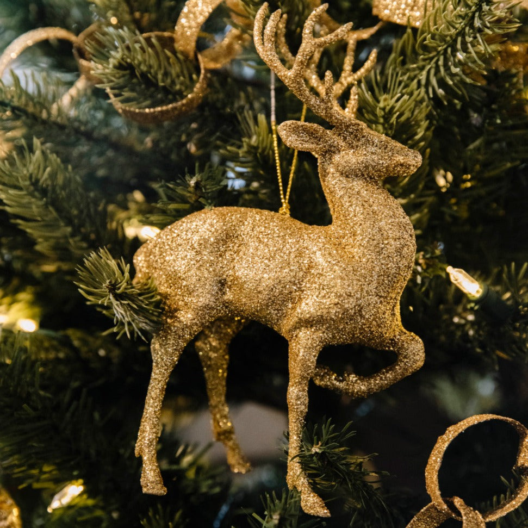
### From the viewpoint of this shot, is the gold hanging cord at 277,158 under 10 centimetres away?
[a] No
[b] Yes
[a] No

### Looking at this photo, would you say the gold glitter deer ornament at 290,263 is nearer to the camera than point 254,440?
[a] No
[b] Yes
[b] Yes

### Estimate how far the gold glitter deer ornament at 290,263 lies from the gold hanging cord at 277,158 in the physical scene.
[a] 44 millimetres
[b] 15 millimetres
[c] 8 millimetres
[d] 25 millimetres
[a] 44 millimetres

